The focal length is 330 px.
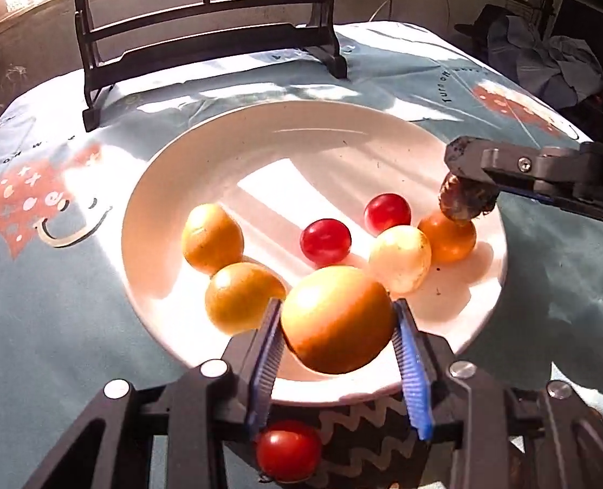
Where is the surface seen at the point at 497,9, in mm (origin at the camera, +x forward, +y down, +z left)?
(833, -860, -699)

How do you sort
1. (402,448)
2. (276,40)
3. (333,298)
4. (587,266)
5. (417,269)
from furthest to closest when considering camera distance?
(276,40)
(587,266)
(417,269)
(402,448)
(333,298)

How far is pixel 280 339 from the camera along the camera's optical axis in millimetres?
107

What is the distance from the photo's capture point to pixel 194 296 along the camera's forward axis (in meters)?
0.191

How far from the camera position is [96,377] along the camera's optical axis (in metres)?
0.159

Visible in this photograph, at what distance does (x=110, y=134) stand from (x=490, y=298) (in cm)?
37.4

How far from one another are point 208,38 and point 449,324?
442mm

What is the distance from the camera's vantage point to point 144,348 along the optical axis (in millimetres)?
174

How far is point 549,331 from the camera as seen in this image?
173mm

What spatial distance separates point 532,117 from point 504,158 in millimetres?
346

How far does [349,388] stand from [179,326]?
3.52 inches

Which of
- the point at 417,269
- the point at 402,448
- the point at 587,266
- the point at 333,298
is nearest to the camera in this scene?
the point at 333,298

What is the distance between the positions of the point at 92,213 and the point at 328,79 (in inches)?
13.19

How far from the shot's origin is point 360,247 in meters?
0.217

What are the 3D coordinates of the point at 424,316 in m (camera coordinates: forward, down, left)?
(0.181, 0.043, -0.070)

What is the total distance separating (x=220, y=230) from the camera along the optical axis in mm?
182

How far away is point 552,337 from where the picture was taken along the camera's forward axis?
0.169m

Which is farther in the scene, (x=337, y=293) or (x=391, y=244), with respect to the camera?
(x=391, y=244)

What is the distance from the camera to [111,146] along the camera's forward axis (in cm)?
29.3

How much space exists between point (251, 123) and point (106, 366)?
0.736 ft

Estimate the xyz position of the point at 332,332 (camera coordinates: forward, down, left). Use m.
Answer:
(0.096, 0.026, -0.009)

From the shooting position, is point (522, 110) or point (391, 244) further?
point (522, 110)

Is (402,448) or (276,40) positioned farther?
(276,40)
